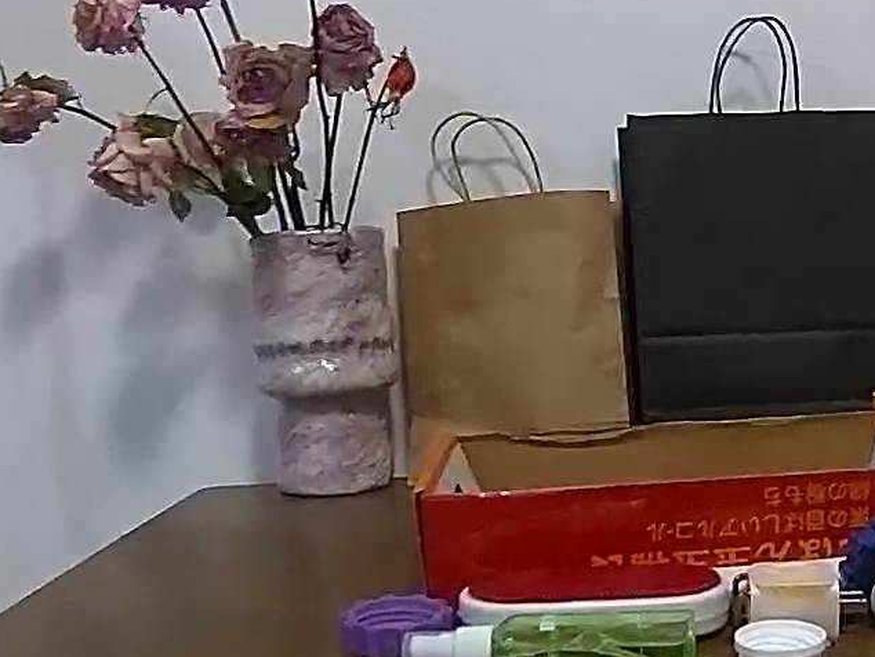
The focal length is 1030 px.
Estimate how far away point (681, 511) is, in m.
0.528
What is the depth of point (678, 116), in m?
0.868
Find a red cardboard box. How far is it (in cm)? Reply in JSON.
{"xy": [714, 500], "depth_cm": 52.7}
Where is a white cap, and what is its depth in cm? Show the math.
Location: (777, 653)
Edges: (734, 651), (826, 651)
Size in pixels = 826 - 734 = 92 px
Real size ≈ 4.0 cm
Depth = focal length × real size / size in pixels = 1030 × 4.0 / 92 = 44.8 cm
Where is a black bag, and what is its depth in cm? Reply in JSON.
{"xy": [766, 261], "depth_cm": 87.2}
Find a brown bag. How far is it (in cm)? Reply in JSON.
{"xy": [512, 309], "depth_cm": 93.6}
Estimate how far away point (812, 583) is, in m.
0.461
